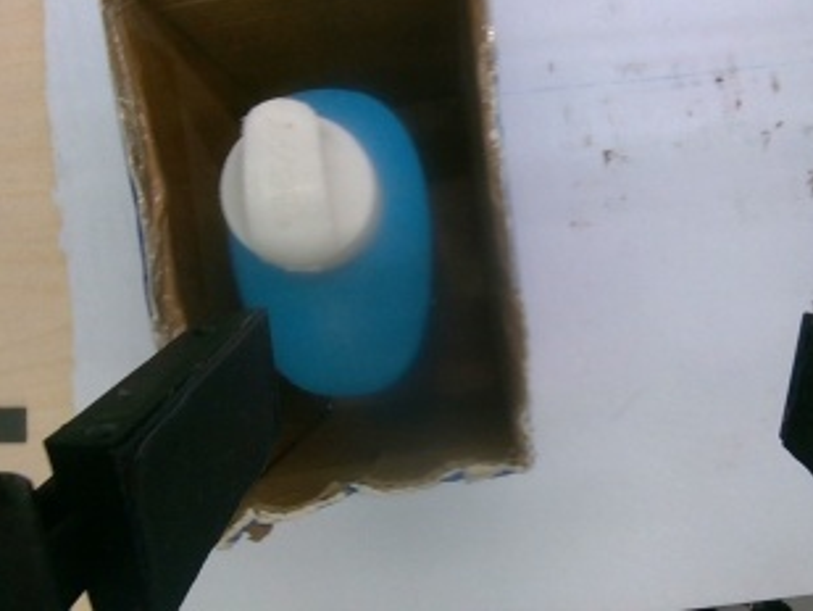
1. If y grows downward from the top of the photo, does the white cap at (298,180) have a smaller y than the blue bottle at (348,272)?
yes
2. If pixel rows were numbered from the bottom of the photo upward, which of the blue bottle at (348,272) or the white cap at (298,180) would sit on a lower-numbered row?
the blue bottle
